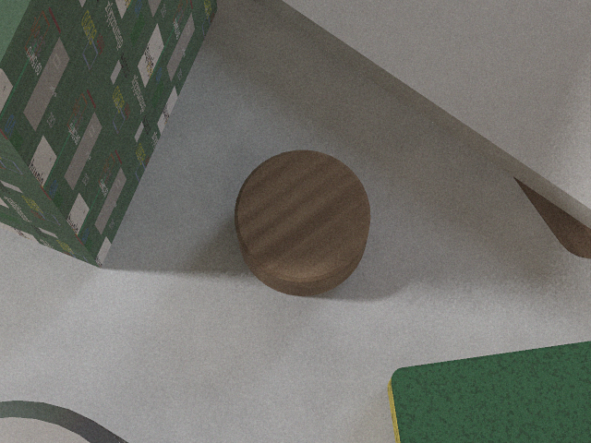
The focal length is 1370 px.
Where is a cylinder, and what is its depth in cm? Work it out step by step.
Position in the image: (302, 222)
Edge pixels: (302, 149), (302, 295)
Span in pixels = 295 - 149 = 146 px
Real span ≈ 4.5 cm
Distance = focal length · real span / span in pixels = 1370 · 4.5 / 146 = 42.2 cm
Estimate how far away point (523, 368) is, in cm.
39.4
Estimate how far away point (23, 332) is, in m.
0.421
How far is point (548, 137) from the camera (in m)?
0.418
